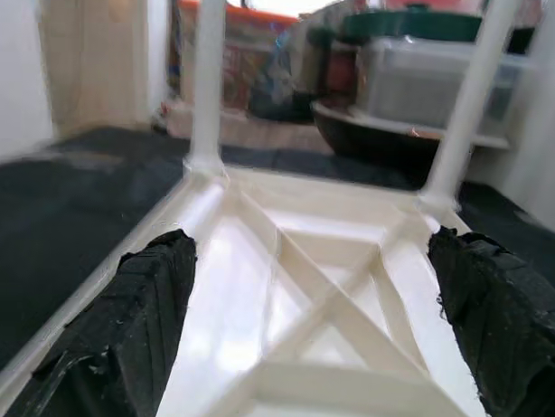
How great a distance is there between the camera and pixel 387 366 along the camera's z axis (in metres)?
0.23

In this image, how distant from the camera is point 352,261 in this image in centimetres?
34.1

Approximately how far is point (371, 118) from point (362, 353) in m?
0.51

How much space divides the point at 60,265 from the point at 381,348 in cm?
26.7

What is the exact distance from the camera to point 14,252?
1.053ft

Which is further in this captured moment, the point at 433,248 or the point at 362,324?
the point at 362,324

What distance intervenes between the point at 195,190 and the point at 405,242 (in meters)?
0.25

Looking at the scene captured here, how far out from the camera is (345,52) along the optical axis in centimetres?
100.2

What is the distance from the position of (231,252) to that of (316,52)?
810 millimetres

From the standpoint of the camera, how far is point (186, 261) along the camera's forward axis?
0.325 feet

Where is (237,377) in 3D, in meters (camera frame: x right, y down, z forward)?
(-0.023, 0.098, 0.213)

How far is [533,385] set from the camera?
0.200ft

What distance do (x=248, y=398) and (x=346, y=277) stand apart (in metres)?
0.14

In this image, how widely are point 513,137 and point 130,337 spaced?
2.425 feet

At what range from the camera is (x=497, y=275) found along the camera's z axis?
0.07m

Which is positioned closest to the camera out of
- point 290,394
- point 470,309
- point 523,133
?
point 470,309

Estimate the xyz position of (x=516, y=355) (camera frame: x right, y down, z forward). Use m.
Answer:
(0.043, 0.027, 0.066)

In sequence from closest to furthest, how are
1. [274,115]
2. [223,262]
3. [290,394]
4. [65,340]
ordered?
[65,340] → [290,394] → [223,262] → [274,115]

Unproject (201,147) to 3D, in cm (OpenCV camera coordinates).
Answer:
(-10.0, -7.9, 48.4)

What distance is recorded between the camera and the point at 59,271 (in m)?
0.31

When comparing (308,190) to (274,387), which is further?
(308,190)

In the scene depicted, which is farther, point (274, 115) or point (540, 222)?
point (274, 115)

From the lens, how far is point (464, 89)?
417mm
